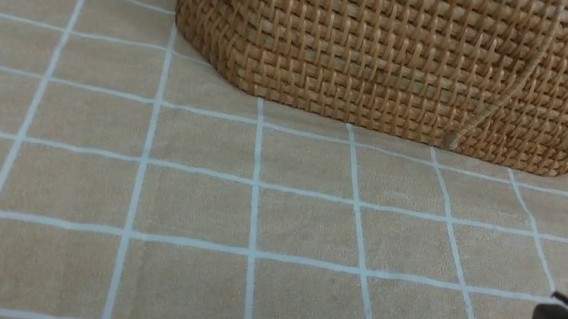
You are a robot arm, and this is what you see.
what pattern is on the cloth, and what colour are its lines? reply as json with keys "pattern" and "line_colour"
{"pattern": "grid", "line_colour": "white"}

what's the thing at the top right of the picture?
a woven basket or bag

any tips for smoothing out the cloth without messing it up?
lift whatever is resting on it first, then gently pull the edges flat.

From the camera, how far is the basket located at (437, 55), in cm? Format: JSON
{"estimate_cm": 28.2}

